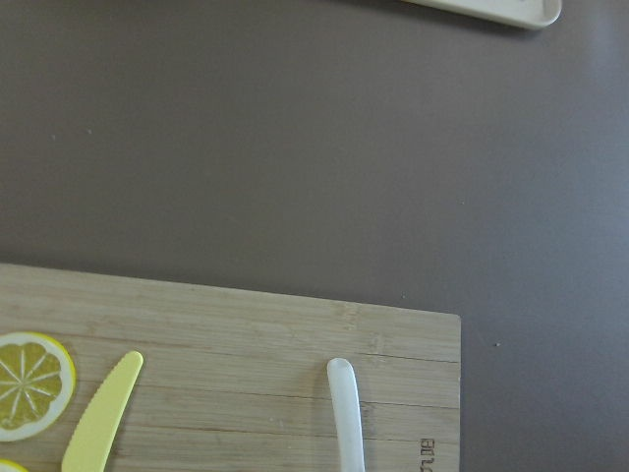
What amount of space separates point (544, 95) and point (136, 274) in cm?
37.9

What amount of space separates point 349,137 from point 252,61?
95 millimetres

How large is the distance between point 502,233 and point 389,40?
0.19 m

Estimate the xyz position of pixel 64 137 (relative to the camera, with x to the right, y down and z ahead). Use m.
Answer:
(-0.168, -0.068, 0.306)

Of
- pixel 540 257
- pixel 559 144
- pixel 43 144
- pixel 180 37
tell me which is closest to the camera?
pixel 43 144

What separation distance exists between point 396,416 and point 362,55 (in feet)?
0.92

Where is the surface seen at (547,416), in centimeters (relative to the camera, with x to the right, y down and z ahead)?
(17.7, 13.5, 34.6)

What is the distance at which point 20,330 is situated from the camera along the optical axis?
26.1cm

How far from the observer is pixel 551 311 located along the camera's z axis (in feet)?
1.21

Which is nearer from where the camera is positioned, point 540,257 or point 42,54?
point 42,54

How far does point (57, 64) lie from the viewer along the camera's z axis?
0.32m

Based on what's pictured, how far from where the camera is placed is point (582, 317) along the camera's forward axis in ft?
1.23

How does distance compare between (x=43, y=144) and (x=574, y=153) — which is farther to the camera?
(x=574, y=153)

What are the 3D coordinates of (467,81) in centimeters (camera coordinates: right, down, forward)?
(13.3, -13.7, 39.8)

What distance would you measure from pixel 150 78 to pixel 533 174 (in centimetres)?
31.8

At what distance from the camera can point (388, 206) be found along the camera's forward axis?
13.93 inches

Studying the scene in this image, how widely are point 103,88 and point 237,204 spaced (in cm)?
12.3

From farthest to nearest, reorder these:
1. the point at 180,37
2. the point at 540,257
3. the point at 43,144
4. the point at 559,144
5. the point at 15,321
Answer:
the point at 559,144
the point at 540,257
the point at 180,37
the point at 43,144
the point at 15,321

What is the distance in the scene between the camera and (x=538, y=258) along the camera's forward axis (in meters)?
0.38

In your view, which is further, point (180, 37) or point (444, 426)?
point (180, 37)

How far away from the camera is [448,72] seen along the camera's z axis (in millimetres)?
396

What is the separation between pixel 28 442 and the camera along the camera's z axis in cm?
24.8

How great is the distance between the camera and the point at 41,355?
25.8cm
